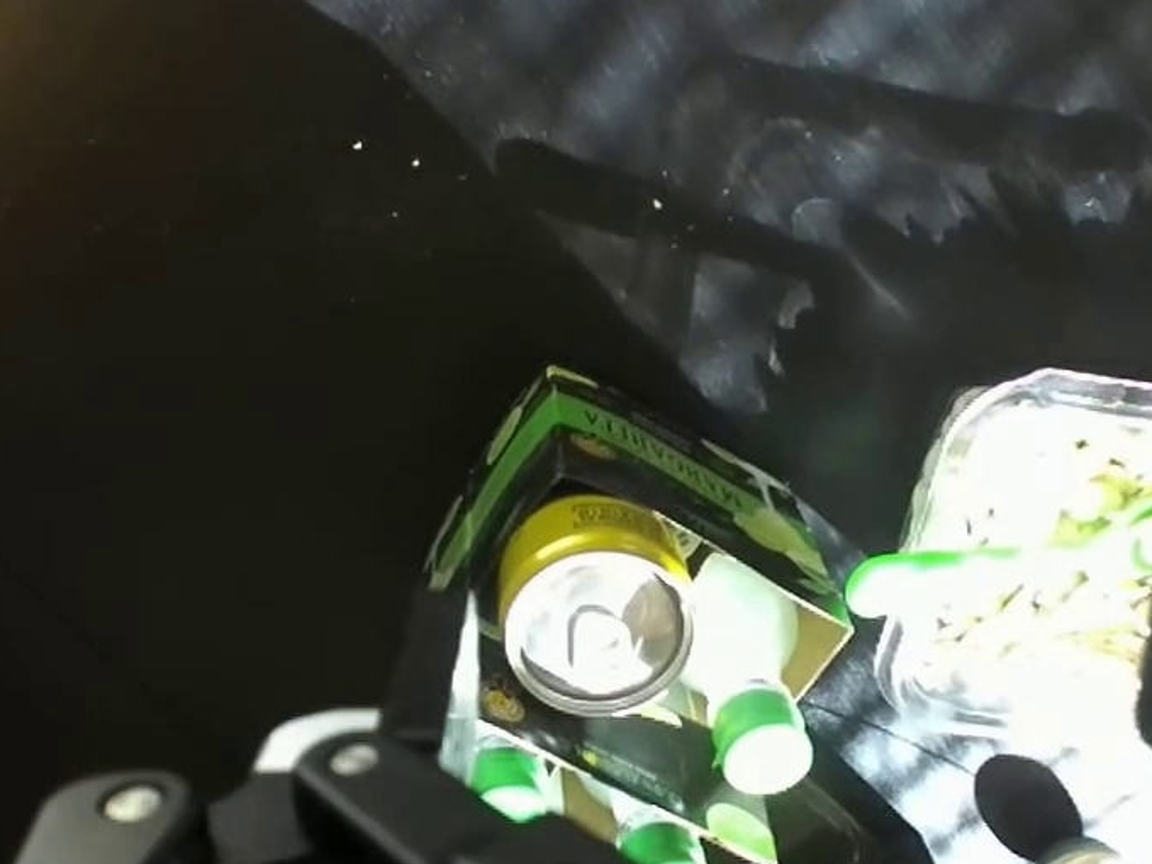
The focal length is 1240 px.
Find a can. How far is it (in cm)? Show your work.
Position in the image: (592, 566)
Opposite edges: (587, 494), (600, 713)
Size in pixels = sqrt((600 - 587)^2 + (713 - 494)^2) = 219 px
Actual size: about 6.4 cm
Depth = focal length * actual size / size in pixels = 1240 * 6.4 / 219 = 36.2 cm
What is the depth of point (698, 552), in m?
0.382
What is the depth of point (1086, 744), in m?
0.555
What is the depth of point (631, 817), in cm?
36.9
